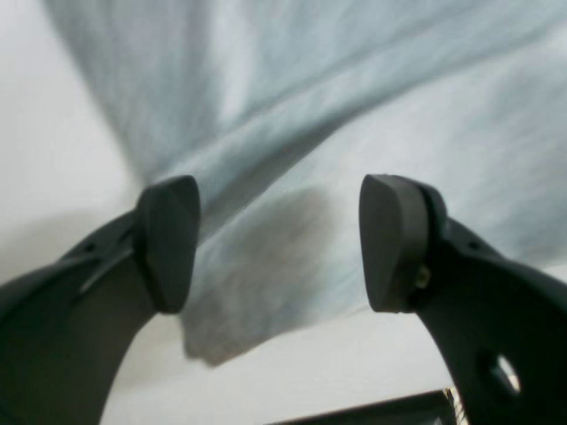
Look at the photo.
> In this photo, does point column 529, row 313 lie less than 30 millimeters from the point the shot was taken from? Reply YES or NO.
NO
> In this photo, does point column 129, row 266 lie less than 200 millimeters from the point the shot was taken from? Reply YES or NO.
YES
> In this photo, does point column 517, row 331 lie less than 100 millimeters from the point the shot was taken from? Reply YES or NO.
YES
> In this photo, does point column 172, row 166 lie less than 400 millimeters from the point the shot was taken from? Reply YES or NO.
YES
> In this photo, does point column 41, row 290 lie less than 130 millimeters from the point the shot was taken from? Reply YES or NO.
YES
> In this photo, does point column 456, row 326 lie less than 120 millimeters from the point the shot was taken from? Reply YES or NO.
YES
